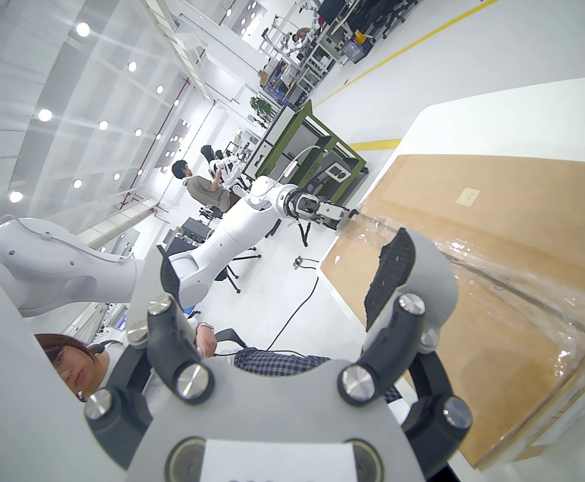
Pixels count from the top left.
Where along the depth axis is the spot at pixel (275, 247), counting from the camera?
2.68 metres
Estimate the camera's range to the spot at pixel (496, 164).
0.21 metres
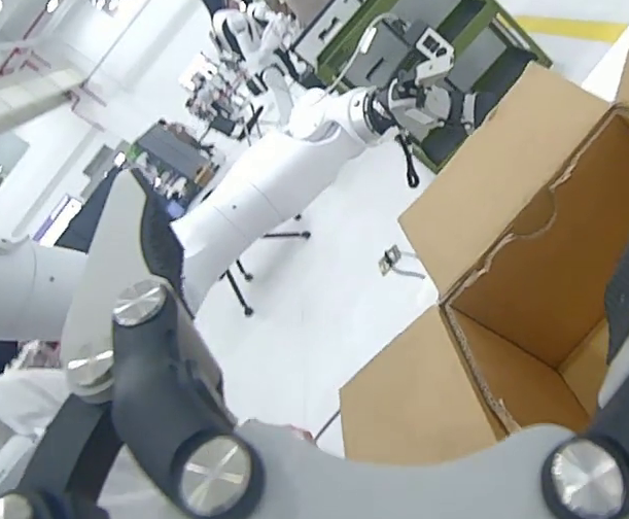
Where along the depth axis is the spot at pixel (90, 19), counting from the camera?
5.81 metres
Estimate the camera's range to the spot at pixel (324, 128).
0.63 metres
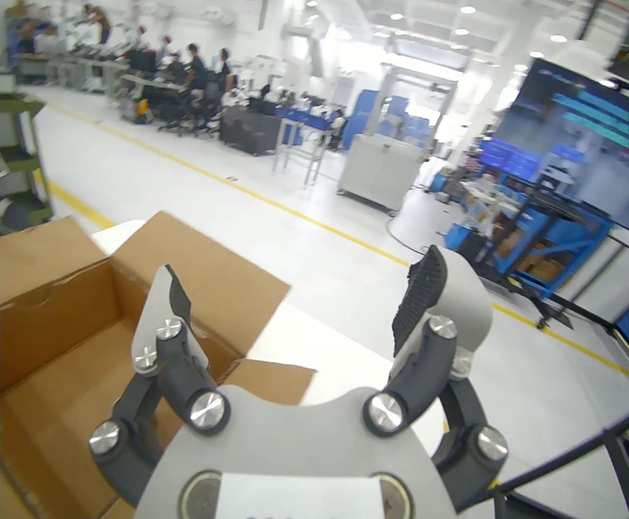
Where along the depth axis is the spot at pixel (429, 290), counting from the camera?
0.09 metres
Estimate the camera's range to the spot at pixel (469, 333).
0.08 metres
